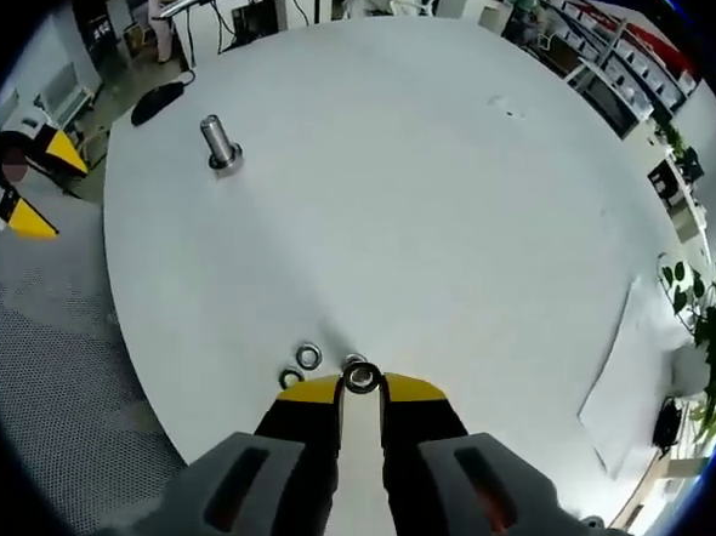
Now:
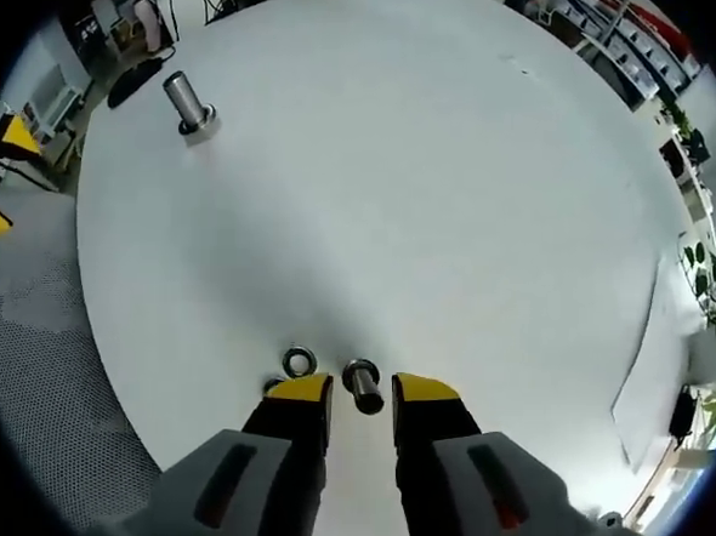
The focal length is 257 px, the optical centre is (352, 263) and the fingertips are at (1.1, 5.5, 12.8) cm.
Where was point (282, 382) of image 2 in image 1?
[295, 374]
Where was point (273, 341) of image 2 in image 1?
[288, 338]
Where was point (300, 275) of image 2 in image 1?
[310, 289]
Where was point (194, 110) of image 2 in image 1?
[224, 149]
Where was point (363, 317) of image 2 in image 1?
[359, 323]
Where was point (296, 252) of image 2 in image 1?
[307, 271]
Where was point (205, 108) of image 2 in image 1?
[232, 146]
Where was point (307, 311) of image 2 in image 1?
[316, 316]
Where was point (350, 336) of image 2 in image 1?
[349, 337]
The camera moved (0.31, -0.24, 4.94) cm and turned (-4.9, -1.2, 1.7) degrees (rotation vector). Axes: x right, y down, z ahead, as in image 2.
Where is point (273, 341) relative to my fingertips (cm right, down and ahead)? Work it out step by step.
In image 1: (288, 338)
Lens distortion: small
Without the rotation = (288, 338) rotated by (4.9, 1.2, -1.7) degrees = (297, 316)
Parallax in y = 316 - 341 = -25 px
Pixels from centre = 316 - 263 = 53 px
Depth = (focal length * move down - pixels from centre * move ahead) / parallax = (257 * (-0.24) - 53 * 4.94) / (-25) = (-61.68 - 261.82) / (-25) = -323.5 / (-25) = 12.9 cm
Right of the camera ~ -4.3 cm
Down from the camera ~ 4.2 cm
Offset = (right, down, depth) - fingertips = (-4.3, 4.2, 12.9) - (1.1, 5.5, 12.8) = (-5.4, -1.3, 0.1) cm
Is that point where the fingertips would close? no
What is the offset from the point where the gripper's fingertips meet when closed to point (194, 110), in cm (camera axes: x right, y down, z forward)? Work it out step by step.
In image 1: (224, 149)
Lens distortion: too large to triangulate
Estimated depth ~ 14.8 cm
Right of the camera ~ -12.5 cm
Down from the camera ~ -12.1 cm
Offset = (right, down, depth) - fingertips = (-12.5, -12.1, 14.8) - (1.1, 5.5, 12.8) = (-13.6, -17.6, 2.0) cm
Is that point where the fingertips would close? no
